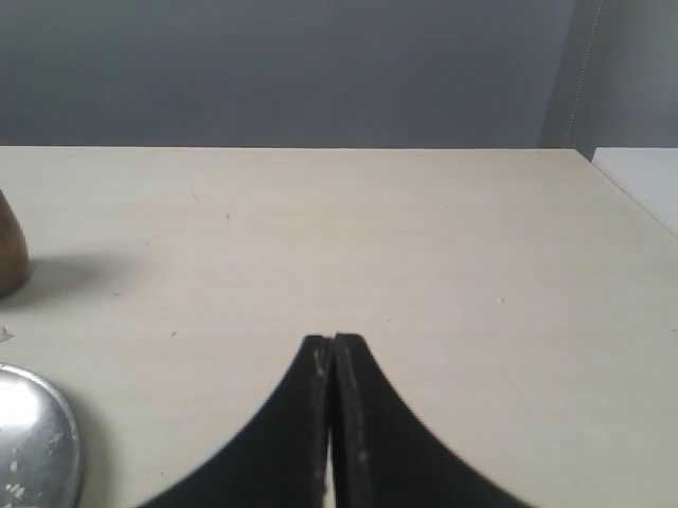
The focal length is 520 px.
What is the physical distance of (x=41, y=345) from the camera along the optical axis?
37.1cm

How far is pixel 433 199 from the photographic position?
22.33 inches

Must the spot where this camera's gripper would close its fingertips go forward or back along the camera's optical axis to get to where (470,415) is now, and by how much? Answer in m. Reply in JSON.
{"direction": "forward", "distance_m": 0.210}

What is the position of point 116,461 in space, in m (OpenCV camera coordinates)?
(-0.125, 0.129, 0.297)

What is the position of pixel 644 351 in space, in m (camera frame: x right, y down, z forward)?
(0.222, 0.086, 0.382)

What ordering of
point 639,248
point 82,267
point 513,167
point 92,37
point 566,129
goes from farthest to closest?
point 566,129 → point 92,37 → point 513,167 → point 639,248 → point 82,267

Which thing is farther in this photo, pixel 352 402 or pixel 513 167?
pixel 513 167

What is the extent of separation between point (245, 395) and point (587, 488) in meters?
0.21

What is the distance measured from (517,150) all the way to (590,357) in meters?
0.37

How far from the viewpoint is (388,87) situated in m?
0.89

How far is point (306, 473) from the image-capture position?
0.07 metres

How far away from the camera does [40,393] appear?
32.2 cm

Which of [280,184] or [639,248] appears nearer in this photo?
[639,248]

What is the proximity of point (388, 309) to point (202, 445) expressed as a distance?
0.560ft

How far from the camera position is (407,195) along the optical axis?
575 mm

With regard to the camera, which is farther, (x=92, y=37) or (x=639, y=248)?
(x=92, y=37)

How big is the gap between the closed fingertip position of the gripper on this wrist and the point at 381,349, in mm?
263

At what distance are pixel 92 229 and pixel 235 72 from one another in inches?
17.09

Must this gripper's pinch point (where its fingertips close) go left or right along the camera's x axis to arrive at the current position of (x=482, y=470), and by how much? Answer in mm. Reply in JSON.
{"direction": "right", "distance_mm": 83}

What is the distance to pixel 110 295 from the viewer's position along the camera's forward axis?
0.42 metres

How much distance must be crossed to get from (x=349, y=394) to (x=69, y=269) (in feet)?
1.39

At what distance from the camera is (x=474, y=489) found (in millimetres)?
63

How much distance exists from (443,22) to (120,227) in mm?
611

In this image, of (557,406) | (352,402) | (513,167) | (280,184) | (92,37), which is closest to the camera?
(352,402)

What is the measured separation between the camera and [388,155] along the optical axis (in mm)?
663

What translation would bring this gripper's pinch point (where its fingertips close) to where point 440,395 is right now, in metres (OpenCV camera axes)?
(0.068, 0.075, 0.223)

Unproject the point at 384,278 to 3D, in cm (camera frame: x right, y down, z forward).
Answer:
(4.0, 4.0, 44.6)
